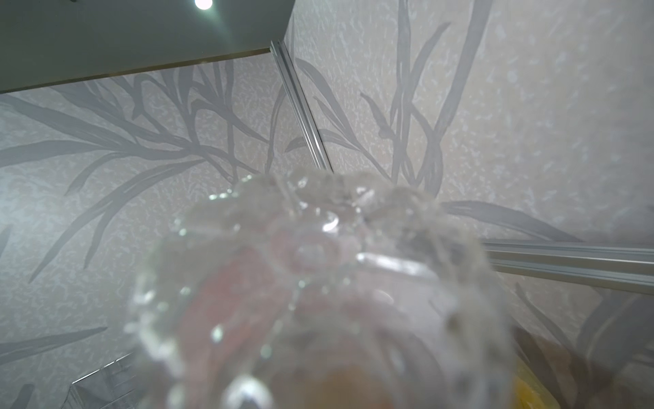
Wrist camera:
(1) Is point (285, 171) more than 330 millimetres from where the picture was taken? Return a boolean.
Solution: true
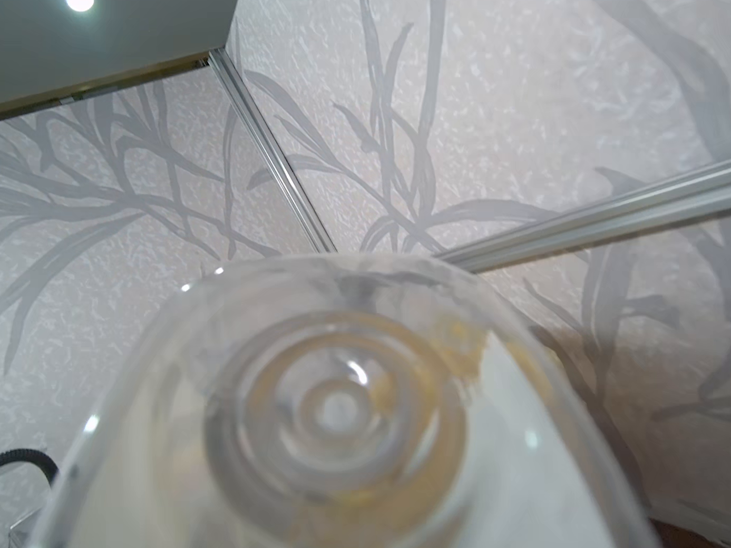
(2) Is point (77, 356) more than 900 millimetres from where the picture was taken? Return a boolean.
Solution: false
